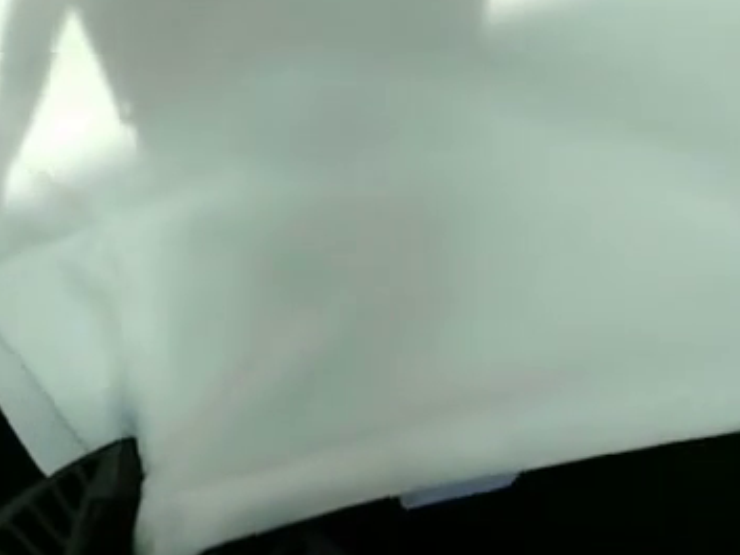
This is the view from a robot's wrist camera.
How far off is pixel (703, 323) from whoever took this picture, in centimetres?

about 15.2 cm

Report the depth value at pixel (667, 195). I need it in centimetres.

about 14.8 cm

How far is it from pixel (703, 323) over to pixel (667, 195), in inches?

about 0.8 in

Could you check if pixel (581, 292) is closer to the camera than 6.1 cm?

nope

